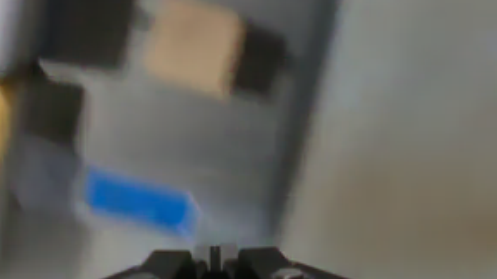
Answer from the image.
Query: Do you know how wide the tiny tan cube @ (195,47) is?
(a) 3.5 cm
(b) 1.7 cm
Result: a
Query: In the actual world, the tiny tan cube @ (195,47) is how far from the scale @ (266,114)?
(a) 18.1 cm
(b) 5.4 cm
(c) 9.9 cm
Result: b
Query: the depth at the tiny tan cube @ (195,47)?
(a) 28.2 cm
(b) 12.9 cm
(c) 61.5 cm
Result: a
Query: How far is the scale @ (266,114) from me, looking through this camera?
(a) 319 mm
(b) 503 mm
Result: a
